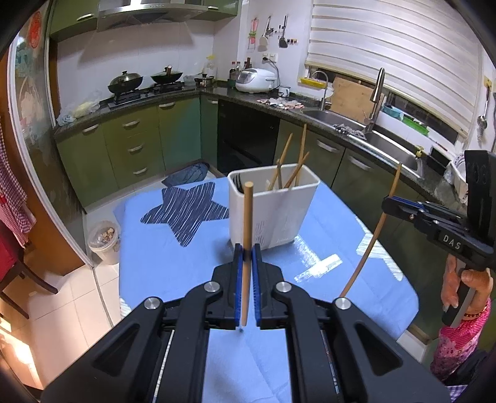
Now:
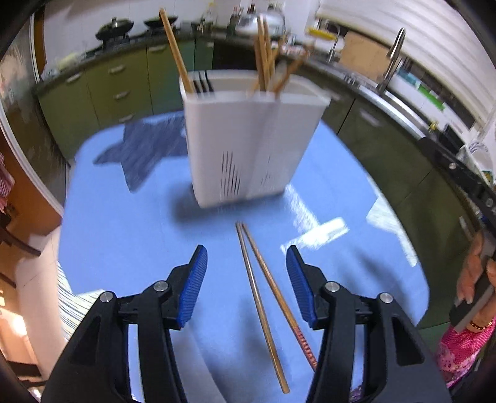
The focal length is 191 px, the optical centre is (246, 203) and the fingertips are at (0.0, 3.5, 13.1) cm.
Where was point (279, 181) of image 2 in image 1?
[290, 233]
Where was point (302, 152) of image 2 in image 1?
[305, 211]
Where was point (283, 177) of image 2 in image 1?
[293, 230]
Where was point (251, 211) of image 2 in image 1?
[272, 255]
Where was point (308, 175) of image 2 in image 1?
[311, 225]
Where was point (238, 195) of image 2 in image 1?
[263, 246]
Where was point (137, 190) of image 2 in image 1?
[186, 244]
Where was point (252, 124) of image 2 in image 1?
[274, 204]
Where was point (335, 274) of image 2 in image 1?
[334, 293]
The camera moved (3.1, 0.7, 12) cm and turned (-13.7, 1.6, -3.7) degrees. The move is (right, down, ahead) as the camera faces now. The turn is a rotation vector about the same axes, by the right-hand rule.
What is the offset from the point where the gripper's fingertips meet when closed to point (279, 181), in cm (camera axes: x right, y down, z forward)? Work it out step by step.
Same point in image 1: (290, 233)
Lens distortion: too large to triangulate
Depth ~ 25.5 cm
Right of the camera = (x - centre x) * depth / focal length = (279 - 246) * 25.5 / 191 = 4.4 cm
Down from the camera = (y - centre y) * depth / focal length = (181 - 203) * 25.5 / 191 = -2.9 cm
From the fingertips = (right, down, depth) - fingertips = (4.4, -2.9, 25.5) - (0.0, 3.5, 13.1) = (4.4, -6.4, 12.4) cm
Would closing now pinch that exact spot? no
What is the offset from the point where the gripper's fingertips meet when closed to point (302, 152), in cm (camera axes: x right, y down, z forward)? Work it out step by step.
Same point in image 1: (305, 211)
Lens distortion: too large to triangulate
Depth ~ 21.7 cm
Right of the camera ~ 6.7 cm
Down from the camera ~ -6.1 cm
From the fingertips = (right, down, depth) - fingertips = (6.7, -6.1, 21.7) - (0.0, 3.5, 13.1) = (6.7, -9.6, 8.6) cm
Would closing now pinch that exact spot? no
